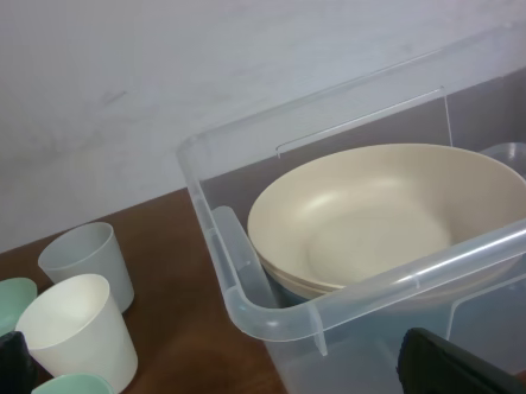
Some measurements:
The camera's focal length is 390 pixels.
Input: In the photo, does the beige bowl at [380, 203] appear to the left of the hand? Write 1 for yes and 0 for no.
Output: 0
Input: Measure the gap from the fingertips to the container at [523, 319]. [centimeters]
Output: 19.5 cm
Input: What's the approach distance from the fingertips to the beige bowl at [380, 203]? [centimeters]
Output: 27.0 cm
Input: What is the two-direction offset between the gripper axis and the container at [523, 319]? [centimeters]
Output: 16.2 cm right; 6.7 cm down
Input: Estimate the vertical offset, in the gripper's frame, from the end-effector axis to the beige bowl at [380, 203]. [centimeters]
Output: 8.3 cm down
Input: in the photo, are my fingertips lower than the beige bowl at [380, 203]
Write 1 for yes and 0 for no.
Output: 1
